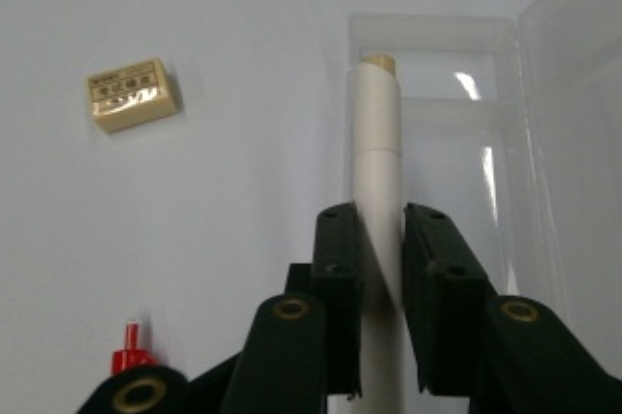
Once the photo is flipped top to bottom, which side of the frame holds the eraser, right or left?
Left.
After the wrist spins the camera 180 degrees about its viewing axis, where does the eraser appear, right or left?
Right.
